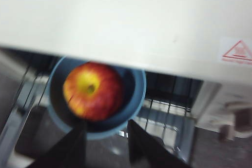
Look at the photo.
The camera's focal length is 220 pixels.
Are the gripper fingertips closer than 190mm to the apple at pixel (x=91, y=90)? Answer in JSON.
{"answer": true}
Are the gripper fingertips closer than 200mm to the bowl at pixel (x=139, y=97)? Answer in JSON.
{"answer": true}
